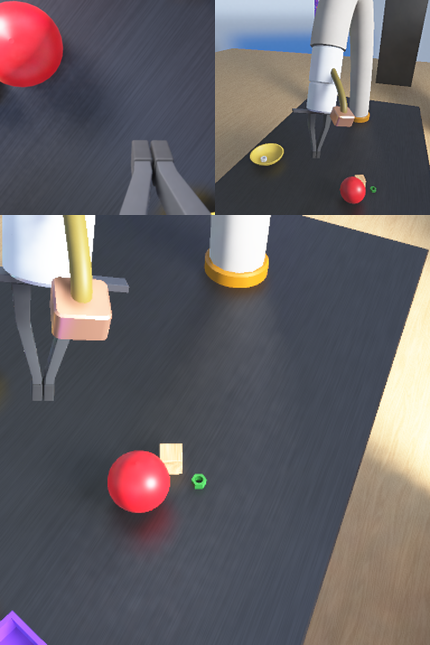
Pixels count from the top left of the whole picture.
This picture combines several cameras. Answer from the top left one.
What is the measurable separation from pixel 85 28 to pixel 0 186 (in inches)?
6.12

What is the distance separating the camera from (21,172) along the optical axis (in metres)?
0.20

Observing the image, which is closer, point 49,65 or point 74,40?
point 49,65

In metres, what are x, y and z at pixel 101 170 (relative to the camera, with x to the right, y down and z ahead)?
(-0.006, 0.060, 0.216)

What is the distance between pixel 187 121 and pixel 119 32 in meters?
0.11

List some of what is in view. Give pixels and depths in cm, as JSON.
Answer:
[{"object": "ball", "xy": [18, 44], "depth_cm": 13.4}]

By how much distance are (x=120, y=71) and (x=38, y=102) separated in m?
0.08

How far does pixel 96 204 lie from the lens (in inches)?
8.67

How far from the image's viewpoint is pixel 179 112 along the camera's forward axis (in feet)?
0.72

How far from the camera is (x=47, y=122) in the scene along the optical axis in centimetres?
20.0

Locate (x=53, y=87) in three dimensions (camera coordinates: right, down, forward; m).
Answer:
(-0.046, -0.017, 0.197)

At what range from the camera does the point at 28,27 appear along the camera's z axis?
13.6cm

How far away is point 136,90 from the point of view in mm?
209

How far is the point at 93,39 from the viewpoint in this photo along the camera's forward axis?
0.643 feet

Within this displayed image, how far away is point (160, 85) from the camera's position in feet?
0.70

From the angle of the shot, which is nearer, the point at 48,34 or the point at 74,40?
the point at 48,34

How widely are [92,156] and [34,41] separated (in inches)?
4.58
